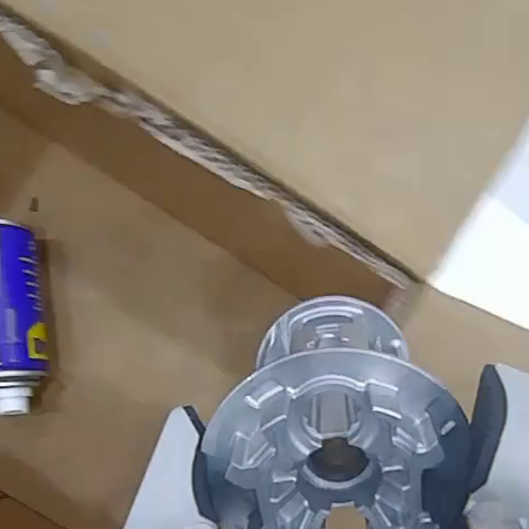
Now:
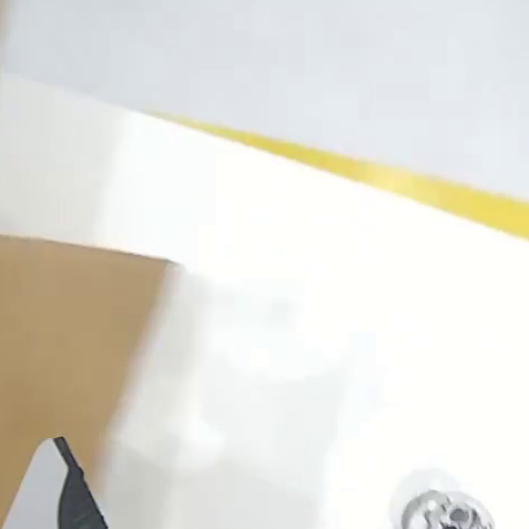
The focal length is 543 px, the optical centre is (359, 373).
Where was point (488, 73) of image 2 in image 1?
out of view
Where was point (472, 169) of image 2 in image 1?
out of view
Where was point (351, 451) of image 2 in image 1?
out of view
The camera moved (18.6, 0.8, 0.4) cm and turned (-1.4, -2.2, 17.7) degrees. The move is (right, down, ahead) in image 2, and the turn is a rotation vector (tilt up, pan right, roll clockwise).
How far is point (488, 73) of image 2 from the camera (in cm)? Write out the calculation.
Same point in image 1: out of view, so can't triangulate
Depth by eye ≈ 103.1 cm
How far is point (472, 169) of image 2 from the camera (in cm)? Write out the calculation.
Same point in image 1: out of view, so can't triangulate
Depth by eye ≈ 102.4 cm
